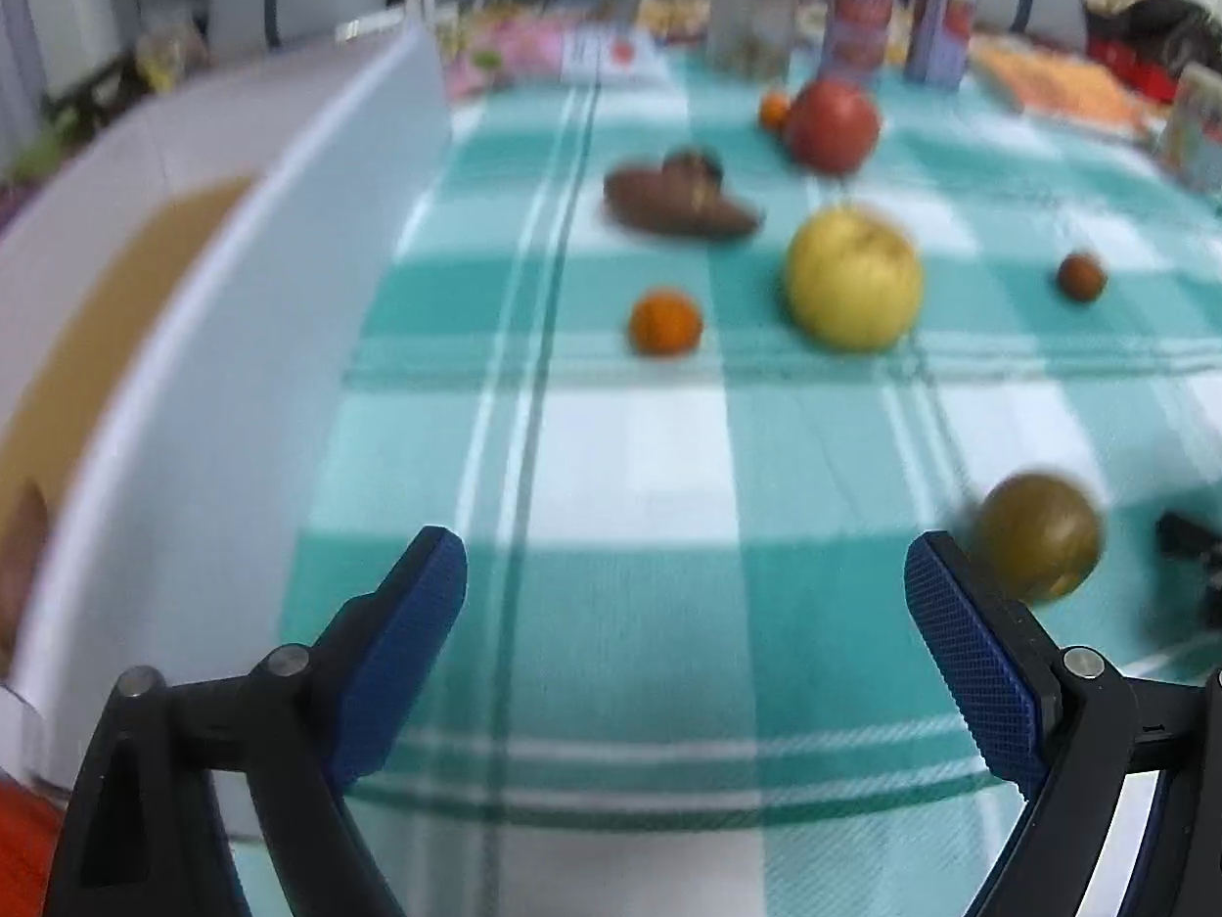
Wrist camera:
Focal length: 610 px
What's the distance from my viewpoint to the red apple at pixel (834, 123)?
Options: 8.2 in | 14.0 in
14.0 in
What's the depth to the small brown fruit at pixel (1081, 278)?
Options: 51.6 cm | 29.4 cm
29.4 cm
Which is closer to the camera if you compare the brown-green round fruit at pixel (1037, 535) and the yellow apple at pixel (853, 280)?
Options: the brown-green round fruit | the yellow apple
the brown-green round fruit
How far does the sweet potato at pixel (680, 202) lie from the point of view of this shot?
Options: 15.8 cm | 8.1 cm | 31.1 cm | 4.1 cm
31.1 cm
